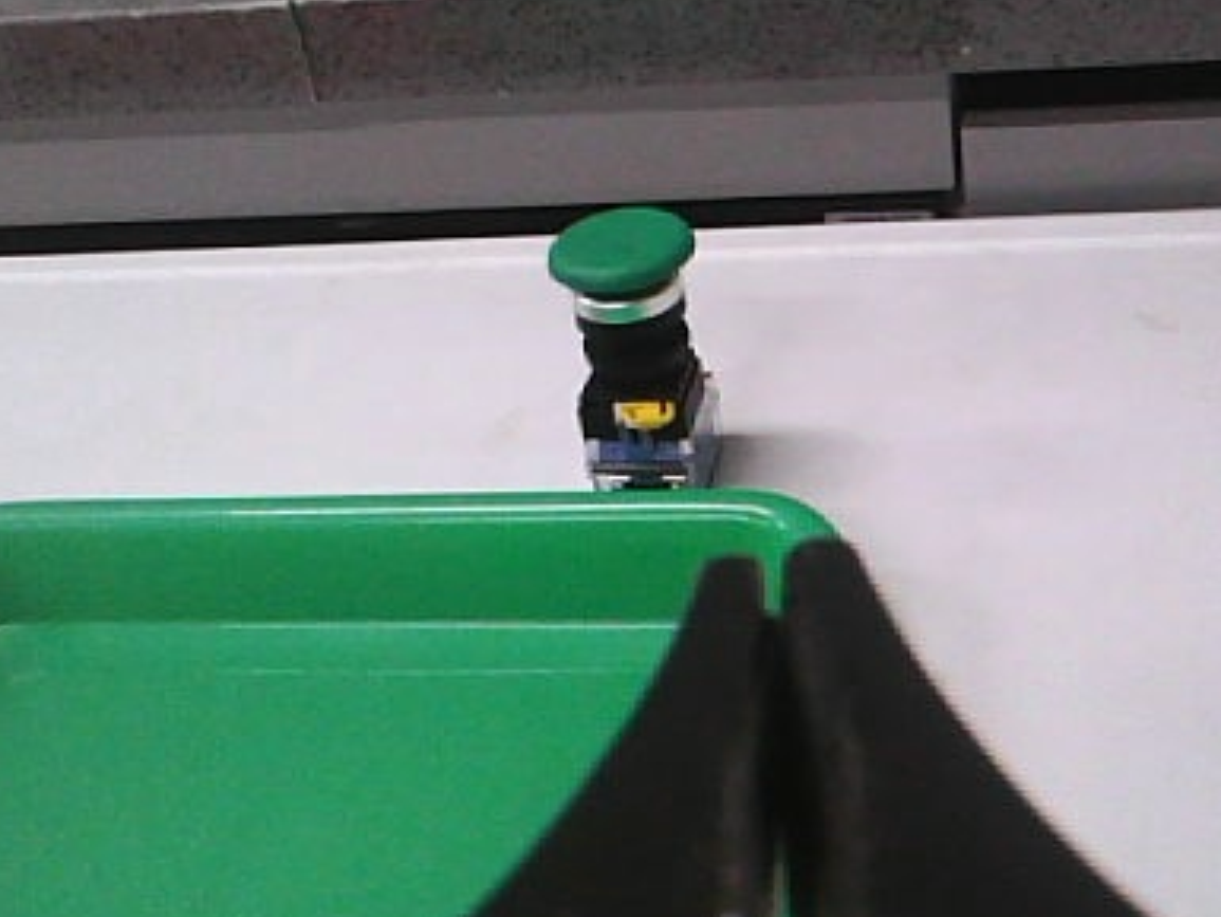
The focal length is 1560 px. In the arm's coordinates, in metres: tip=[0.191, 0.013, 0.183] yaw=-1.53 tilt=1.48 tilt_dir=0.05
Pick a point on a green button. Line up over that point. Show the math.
Green button: pixel (632, 344)
Going straight down, the gripper lands: below the picture
Error right in the picture ~ -0.052 m
Error up in the picture ~ 0.258 m
Picture right, in the arm's axes = (cos(yaw), sin(yaw)) = (cos(-1.53), sin(-1.53)) = (0.041, -0.999)
Picture up, in the arm's axes = (-sin(yaw), cos(yaw)) = (0.999, 0.041)
Move = error right * picture right + error up * picture up = -0.052 * (0.041, -0.999) + 0.258 * (0.999, 0.041) = (0.256, 0.063) m
Target = tip + move = (0.191, 0.013) + (0.256, 0.063) = (0.447, 0.076) m
Distance to move = sqrt(0.256**2 + 0.063**2) = 0.264 m
Lined up to begin with (within 0.02 m)? 0.264 >= 0.02, so no
